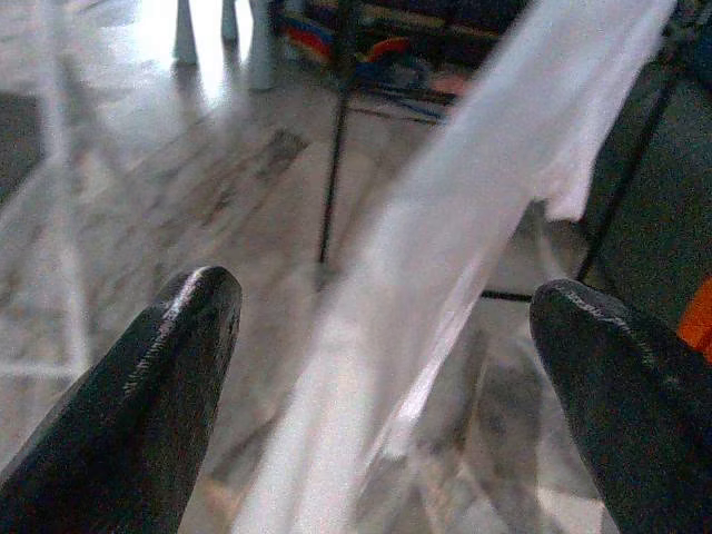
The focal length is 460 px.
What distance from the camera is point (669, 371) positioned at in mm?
63

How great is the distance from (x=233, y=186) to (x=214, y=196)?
53 mm

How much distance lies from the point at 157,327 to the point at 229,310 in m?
0.02

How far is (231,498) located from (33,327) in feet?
1.46

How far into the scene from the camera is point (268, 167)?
1.08m

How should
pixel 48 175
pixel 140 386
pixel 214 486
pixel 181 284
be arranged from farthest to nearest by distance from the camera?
pixel 214 486
pixel 48 175
pixel 181 284
pixel 140 386

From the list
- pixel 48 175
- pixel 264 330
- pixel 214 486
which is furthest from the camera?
pixel 264 330

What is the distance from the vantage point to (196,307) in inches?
3.04

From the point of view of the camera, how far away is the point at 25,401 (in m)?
0.68

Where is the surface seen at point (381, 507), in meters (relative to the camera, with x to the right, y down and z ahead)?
(0.034, 0.364, 0.677)

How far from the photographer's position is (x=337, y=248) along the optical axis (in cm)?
96.5

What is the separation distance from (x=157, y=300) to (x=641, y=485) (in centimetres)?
8.3

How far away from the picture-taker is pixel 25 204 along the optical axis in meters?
0.44

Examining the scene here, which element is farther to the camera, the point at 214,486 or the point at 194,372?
the point at 214,486

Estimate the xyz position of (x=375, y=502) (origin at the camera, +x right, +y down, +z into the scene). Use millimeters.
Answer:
(26, 357, 680)

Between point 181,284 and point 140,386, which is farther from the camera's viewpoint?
point 181,284

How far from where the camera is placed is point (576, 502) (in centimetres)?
73.9

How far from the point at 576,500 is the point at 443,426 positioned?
0.24 m

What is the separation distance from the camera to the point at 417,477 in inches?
28.16

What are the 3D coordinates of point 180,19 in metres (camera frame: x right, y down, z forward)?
(-0.480, -0.669, 1.213)

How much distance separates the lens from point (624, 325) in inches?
2.87

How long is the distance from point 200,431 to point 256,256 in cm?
85.1

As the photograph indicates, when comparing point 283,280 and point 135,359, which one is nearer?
point 135,359
